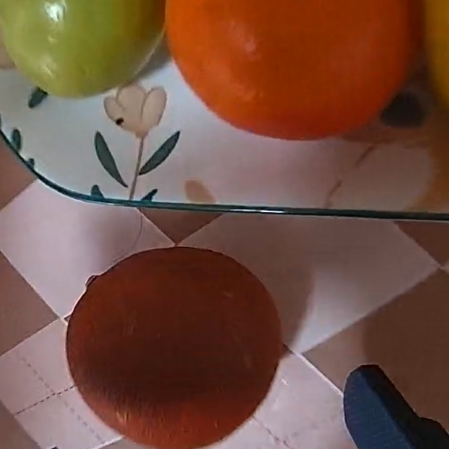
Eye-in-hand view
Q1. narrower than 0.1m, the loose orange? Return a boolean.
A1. true

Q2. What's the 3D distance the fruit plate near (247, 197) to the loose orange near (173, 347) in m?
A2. They're about 0.04m apart.

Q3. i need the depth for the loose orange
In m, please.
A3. 0.10m from the camera.

